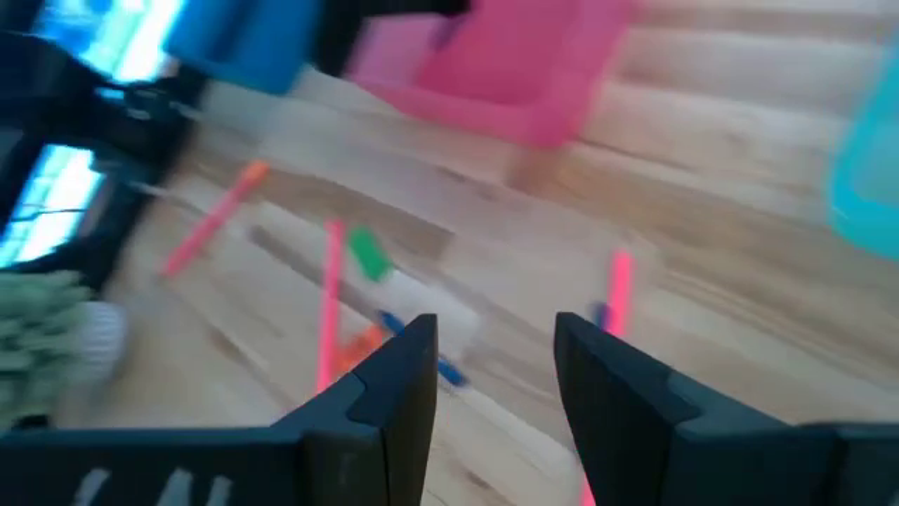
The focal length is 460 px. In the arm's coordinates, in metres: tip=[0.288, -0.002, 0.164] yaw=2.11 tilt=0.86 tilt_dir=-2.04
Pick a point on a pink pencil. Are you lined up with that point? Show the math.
Pink pencil: at (335, 229)
Spot straight below the gripper: (646, 377)
Gap right in the picture ≈ -0.242 m
Gap up in the picture ≈ 0.135 m
Picture right, in the arm's axes = (cos(yaw), sin(yaw)) = (cos(2.11), sin(2.11)) = (-0.513, 0.858)
Picture up, in the arm's axes = (-sin(yaw), cos(yaw)) = (-0.858, -0.513)
Move = gap right × picture right + gap up × picture up = -0.242 × (-0.513, 0.858) + 0.135 × (-0.858, -0.513) = (0.008, -0.277) m
Goal = tip + move = (0.288, -0.002) + (0.008, -0.277) = (0.296, -0.279) m
Length of the move = √(0.008² + (-0.277)²) = 0.277 m
Lined up (within 0.02 m)? 0.277 ≥ 0.02, so no
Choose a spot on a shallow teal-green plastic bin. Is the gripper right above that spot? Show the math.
Shallow teal-green plastic bin: at (865, 174)
Spot straight below the gripper: (646, 377)
Gap right in the picture ≈ 0.116 m
Gap up in the picture ≈ 0.094 m
Picture right, in the arm's axes = (cos(yaw), sin(yaw)) = (cos(2.11), sin(2.11)) = (-0.513, 0.858)
Picture up, in the arm's axes = (-sin(yaw), cos(yaw)) = (-0.858, -0.513)
Move = gap right × picture right + gap up × picture up = 0.116 × (-0.513, 0.858) + 0.094 × (-0.858, -0.513) = (-0.140, 0.051) m
Goal = tip + move = (0.288, -0.002) + (-0.140, 0.051) = (0.148, 0.049) m
Length of the move = √((-0.140)² + 0.051²) = 0.149 m
Lined up (within 0.02 m)? 0.149 ≥ 0.02, so no
